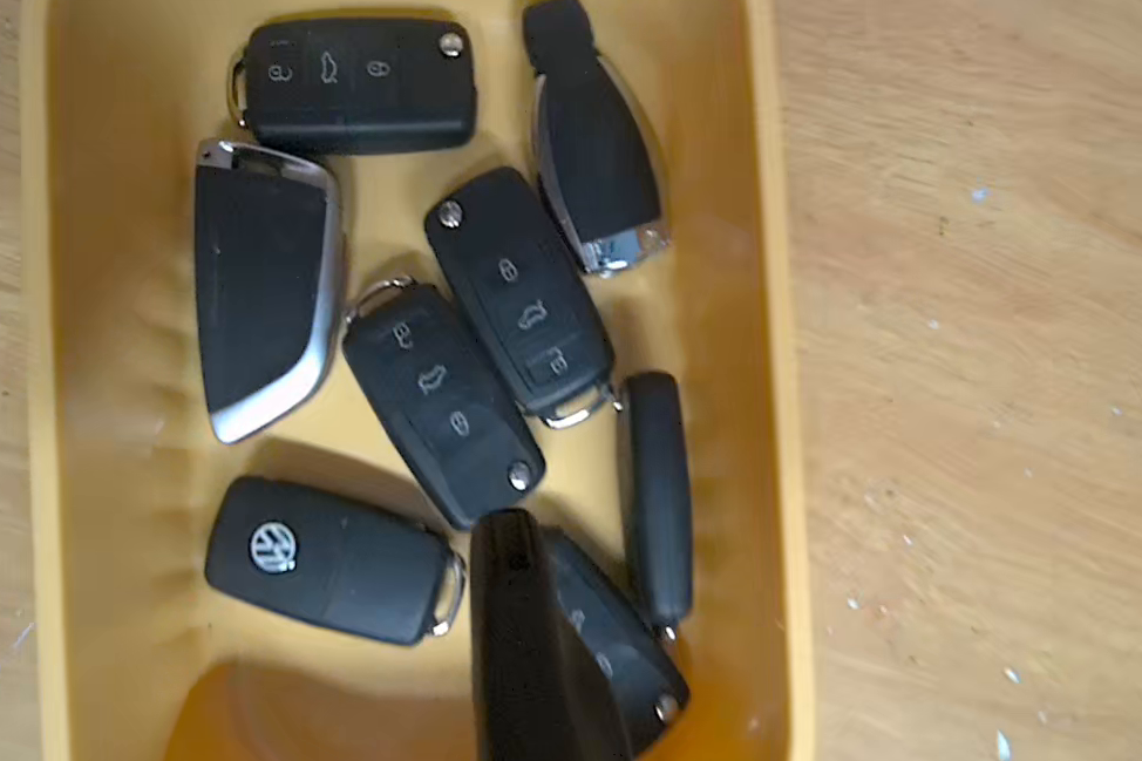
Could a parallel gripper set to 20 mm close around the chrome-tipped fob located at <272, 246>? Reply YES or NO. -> NO
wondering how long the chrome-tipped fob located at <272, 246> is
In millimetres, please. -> 72
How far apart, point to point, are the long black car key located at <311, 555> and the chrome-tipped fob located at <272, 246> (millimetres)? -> 80
